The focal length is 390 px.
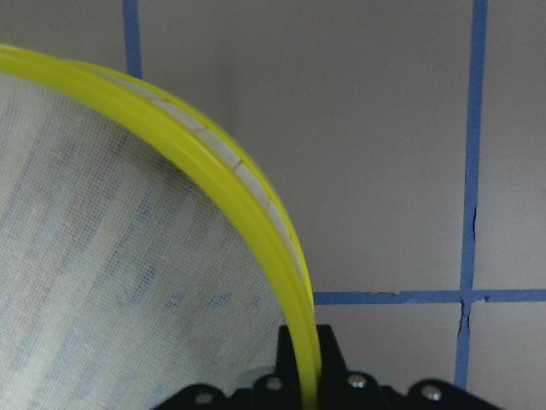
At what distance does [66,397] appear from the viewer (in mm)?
167

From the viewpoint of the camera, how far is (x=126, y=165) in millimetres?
146

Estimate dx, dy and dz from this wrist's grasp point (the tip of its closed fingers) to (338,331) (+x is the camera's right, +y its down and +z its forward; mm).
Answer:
(35, 39, 141)

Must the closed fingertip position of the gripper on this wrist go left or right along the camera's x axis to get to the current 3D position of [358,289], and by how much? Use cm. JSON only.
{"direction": "right", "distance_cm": 5.0}

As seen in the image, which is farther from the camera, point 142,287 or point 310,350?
point 142,287

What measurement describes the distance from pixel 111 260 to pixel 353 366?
0.627 feet

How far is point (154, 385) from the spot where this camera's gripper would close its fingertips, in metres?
0.065

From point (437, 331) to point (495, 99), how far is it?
0.578 ft

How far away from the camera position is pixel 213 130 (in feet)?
0.455

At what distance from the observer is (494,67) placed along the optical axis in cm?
27.3

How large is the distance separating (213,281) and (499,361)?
26.6 cm

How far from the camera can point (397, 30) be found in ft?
0.880

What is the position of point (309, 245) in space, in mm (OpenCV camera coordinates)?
(23, 32, 290)

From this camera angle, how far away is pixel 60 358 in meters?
0.165

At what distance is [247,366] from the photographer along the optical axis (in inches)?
6.32

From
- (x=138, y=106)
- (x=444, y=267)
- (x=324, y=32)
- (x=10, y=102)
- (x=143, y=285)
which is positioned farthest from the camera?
(x=444, y=267)

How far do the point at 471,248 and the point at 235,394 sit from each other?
0.237 m

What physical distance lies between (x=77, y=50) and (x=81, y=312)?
189 millimetres

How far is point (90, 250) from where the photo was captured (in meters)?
0.157

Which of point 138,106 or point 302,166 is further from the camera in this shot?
point 302,166

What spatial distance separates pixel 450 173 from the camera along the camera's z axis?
28.4cm

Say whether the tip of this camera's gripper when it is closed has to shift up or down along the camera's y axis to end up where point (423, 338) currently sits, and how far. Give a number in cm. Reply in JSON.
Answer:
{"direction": "down", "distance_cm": 4.5}

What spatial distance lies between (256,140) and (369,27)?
0.356 ft

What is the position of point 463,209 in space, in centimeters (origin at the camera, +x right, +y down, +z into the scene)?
(13.6, 0.5, 28.8)

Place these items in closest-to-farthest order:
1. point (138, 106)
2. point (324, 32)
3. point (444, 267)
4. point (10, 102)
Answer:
point (138, 106)
point (10, 102)
point (324, 32)
point (444, 267)

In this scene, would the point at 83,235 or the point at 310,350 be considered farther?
the point at 83,235

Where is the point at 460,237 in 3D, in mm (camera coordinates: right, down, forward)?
(135, 26, 291)
